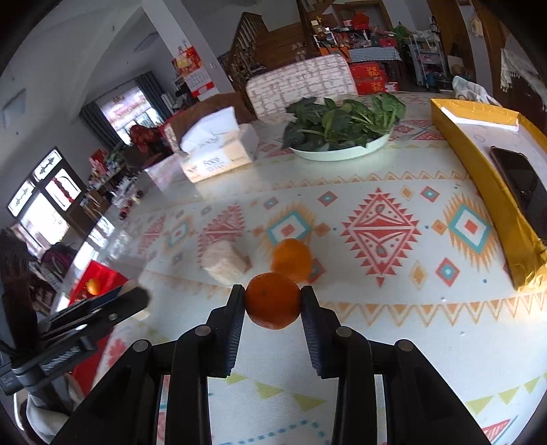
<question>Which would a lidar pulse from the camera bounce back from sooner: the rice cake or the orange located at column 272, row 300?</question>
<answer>The orange.</answer>
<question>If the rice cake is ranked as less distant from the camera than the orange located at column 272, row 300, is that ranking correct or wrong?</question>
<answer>Wrong.</answer>
